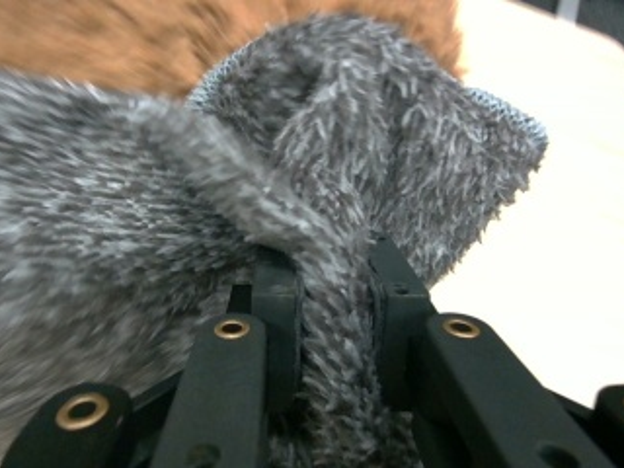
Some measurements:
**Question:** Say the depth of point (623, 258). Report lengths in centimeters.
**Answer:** 24.9 cm

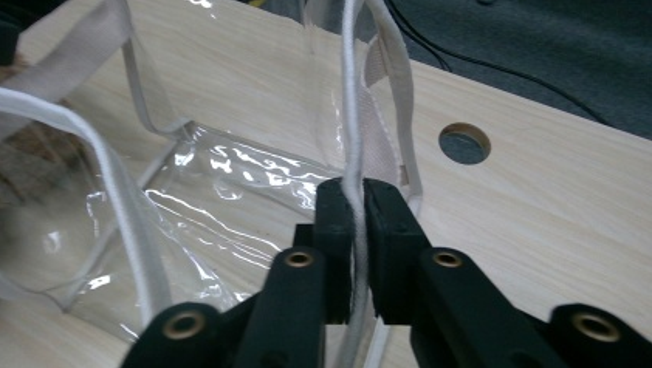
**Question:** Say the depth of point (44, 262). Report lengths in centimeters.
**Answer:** 28.5 cm

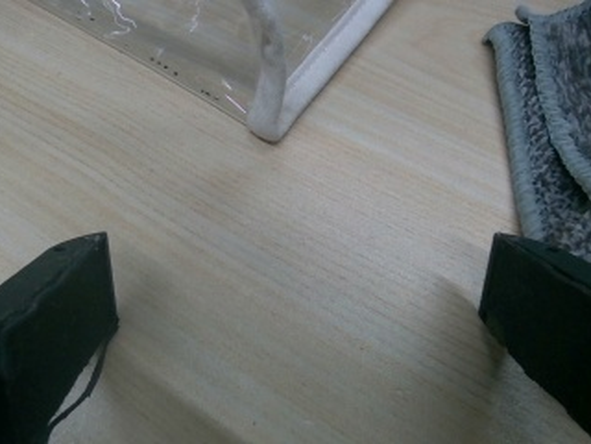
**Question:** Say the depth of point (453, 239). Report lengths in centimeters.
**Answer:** 11.2 cm

